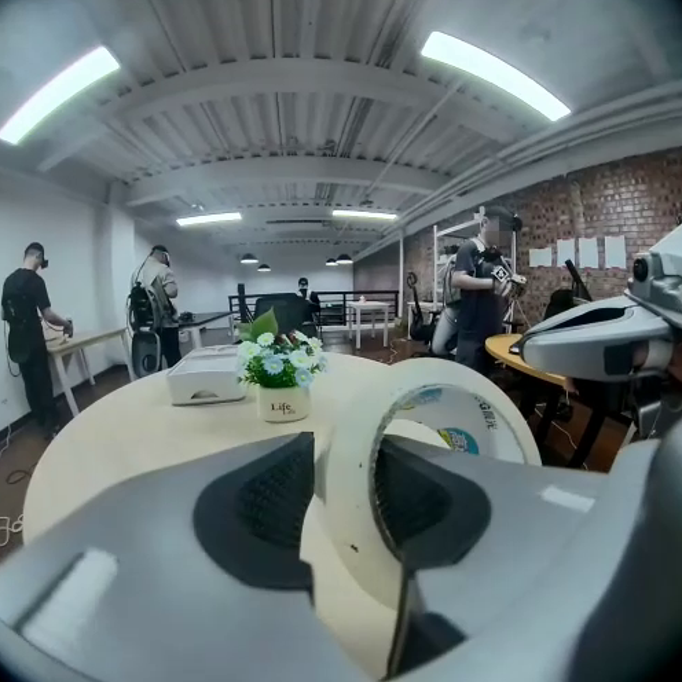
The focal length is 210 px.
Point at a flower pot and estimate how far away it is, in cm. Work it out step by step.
Location: (285, 407)
Opposite edges: (257, 404), (310, 404)
Span in pixels = 310 - 257 = 53 px
Real span: about 10.9 cm
Distance from the camera = focal length * real span / span in pixels = 210 * 10.9 / 53 = 43.2 cm
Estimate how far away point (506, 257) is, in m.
2.159
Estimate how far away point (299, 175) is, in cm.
248.9
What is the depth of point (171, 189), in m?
2.200
